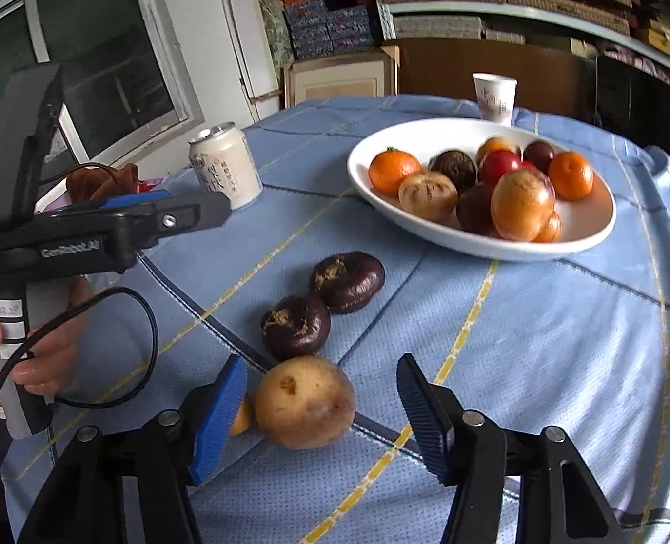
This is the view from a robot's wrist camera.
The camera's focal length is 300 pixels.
(1) Camera distance of point column 379, row 89? [cm] Round it.
Solution: 117 centimetres
(2) Let me check the distance from point column 379, row 89 to point column 276, row 199. [cm] Round it.
Solution: 117 centimetres
(3) Find the distance between point column 207, row 83 and point column 343, row 131. [cm] Round it.
Solution: 117 centimetres
(4) In terms of distance to the camera, which is greater: point column 343, row 131 or point column 207, row 83?
Solution: point column 207, row 83
(5) If you measured straight from point column 371, row 148 to point column 110, row 162 with a ruler, what would you get? [cm] Round it.
Solution: 128 centimetres
(6) By how much does the camera's distance to point column 110, row 162 exceed its distance to point column 131, row 327? [cm] Round it.
Solution: 78 centimetres
(7) How far from the camera would you say point column 276, row 199 is? [cm] Round it.
Solution: 32 centimetres
(8) Distance of point column 371, row 148 from the lens? [cm] Round it.
Solution: 30 centimetres
